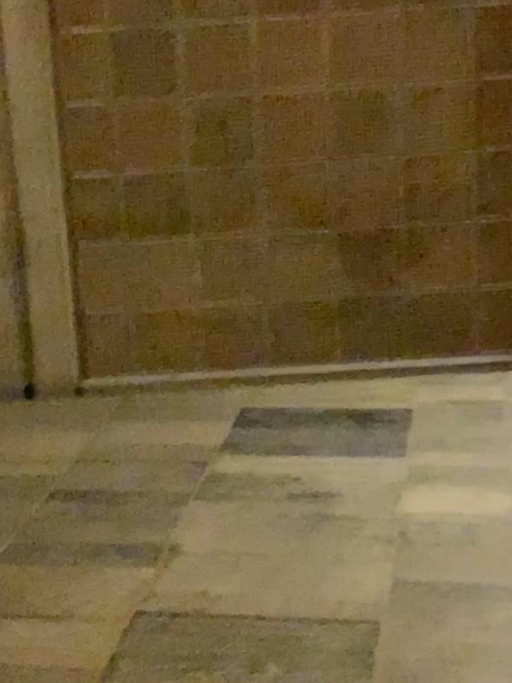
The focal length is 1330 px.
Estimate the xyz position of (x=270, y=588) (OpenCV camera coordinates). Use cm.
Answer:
(4, 61, 335)

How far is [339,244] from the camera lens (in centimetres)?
477

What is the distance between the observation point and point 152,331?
485 cm

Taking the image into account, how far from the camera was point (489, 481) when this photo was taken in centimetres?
392

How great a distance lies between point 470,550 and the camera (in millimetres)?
3483

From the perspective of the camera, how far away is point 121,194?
4.68 metres

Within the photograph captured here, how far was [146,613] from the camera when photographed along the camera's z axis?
10.7 ft

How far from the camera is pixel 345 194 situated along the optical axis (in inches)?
186

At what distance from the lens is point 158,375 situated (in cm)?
493

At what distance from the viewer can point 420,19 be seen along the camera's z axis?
4.56 m
